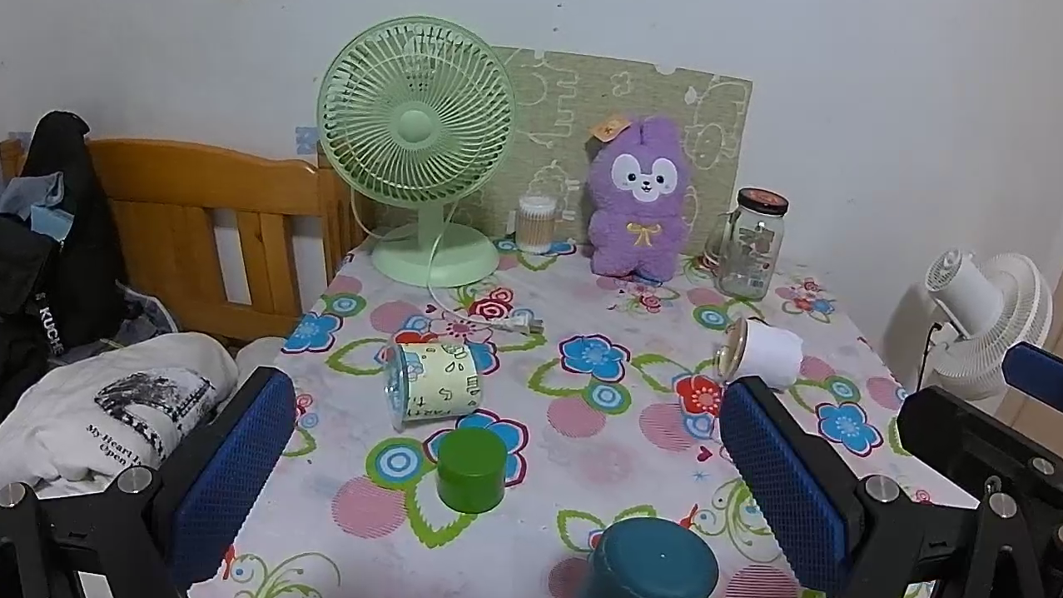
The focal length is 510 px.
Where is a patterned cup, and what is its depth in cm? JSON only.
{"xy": [434, 384], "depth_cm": 39.3}
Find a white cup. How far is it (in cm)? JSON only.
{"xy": [762, 351], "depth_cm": 44.8}
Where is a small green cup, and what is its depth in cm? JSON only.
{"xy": [472, 470], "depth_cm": 32.2}
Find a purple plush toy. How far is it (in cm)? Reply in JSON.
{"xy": [637, 196], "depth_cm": 66.3}
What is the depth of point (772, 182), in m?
0.736
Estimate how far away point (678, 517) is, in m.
0.329
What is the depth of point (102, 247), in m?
0.723
